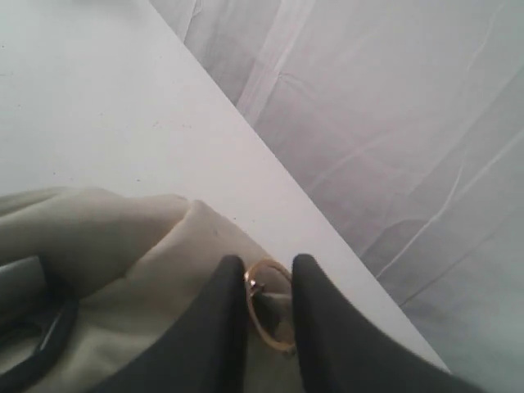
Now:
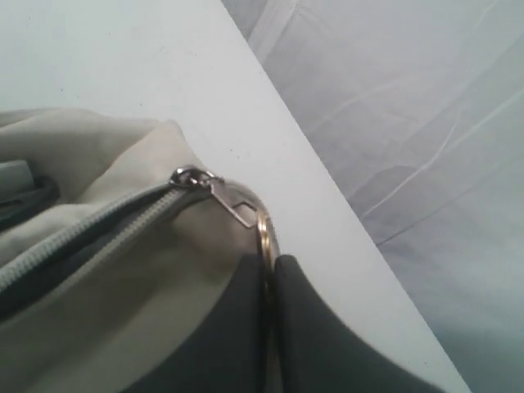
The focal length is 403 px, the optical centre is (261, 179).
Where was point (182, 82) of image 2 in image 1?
[175, 154]
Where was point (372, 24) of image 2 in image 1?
[358, 82]
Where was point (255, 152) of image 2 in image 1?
[258, 219]
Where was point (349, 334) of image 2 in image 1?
on the gripper
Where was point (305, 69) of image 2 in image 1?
[296, 131]
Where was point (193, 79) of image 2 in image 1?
[187, 150]
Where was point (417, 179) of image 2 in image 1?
[429, 232]
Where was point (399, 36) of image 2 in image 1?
[387, 91]
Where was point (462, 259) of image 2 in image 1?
[492, 314]
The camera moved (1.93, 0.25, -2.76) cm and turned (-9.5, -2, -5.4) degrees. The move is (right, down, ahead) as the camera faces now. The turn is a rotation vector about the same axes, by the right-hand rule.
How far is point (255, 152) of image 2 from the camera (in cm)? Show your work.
Match in image 1: (258, 219)
Lens distortion: small
Without the rotation = (258, 219) rotated by (9.5, 2, 5.4) degrees = (271, 152)
Shift in x = 271 − 255 = 16 px
Pixels from centre = 271 − 261 = 10 px
Depth = (focal length × move right − pixels from centre × move ahead) / shift = (403 × 1.93 − 10 × (-2.76)) / 16 = (777.79 − (-27.6)) / 16 = 805.39 / 16 = 50.3 cm
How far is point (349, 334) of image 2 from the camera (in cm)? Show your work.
Match in image 1: it moves with the camera, so can't triangulate
Depth by eye ≈ 7.6 cm
